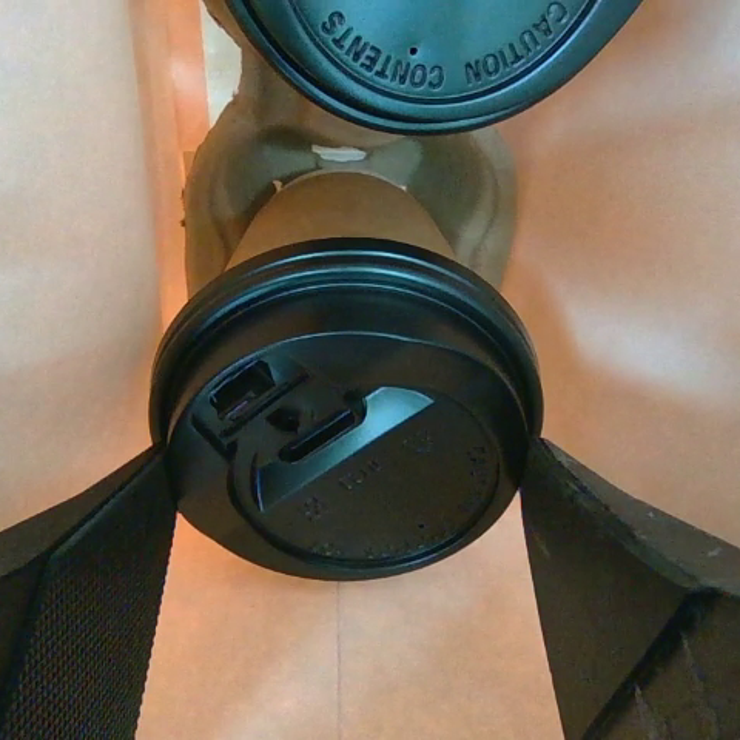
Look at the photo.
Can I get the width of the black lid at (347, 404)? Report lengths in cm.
7.8 centimetres
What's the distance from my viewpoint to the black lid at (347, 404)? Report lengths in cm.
12.2 centimetres
